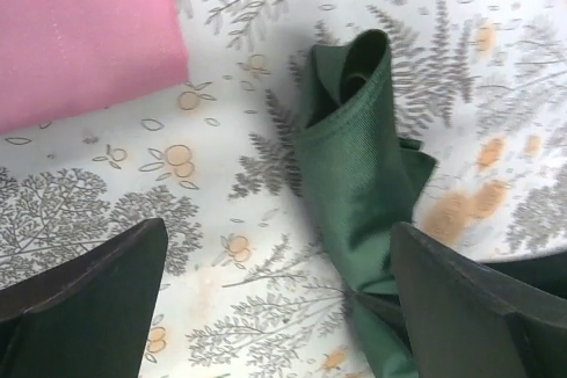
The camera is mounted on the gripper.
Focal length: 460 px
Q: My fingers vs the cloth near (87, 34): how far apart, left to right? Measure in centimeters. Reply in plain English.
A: In the left-right direction, the cloth near (87, 34) is displaced from the claw by 6.4cm left.
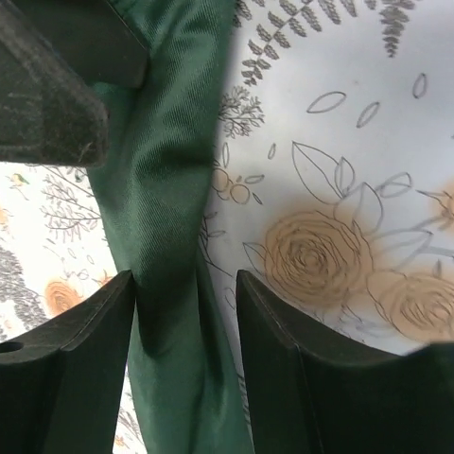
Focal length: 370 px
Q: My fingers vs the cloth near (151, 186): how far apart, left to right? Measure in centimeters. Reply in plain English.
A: In the left-right direction, the cloth near (151, 186) is displaced from the claw by 1.2cm left.
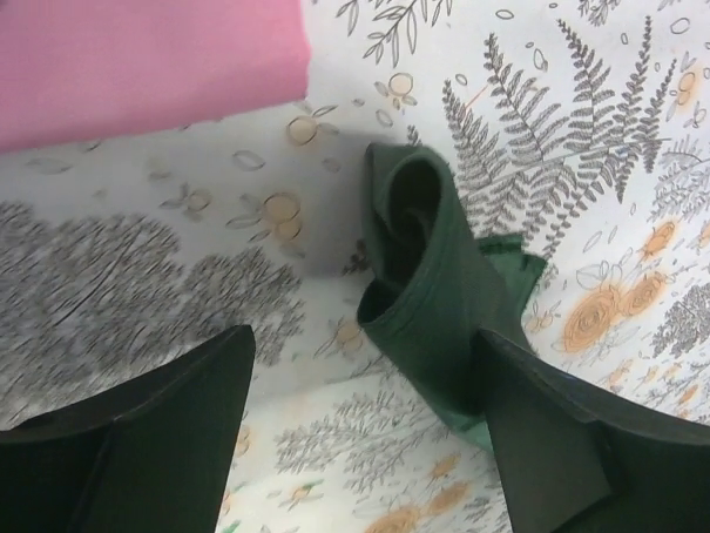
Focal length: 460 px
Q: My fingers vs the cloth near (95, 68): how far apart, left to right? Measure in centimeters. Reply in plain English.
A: In the left-right direction, the cloth near (95, 68) is displaced from the claw by 5.8cm left.
